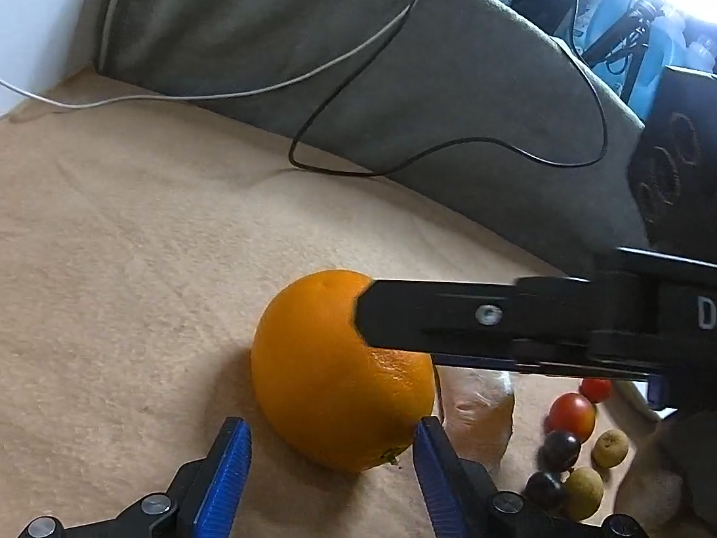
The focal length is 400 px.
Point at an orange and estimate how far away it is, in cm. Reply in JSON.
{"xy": [346, 403], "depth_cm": 11.5}
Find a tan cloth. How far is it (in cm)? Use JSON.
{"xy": [39, 340], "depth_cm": 12.2}
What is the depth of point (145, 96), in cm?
26.2
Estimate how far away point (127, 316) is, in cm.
14.7
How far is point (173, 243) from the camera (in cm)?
18.3
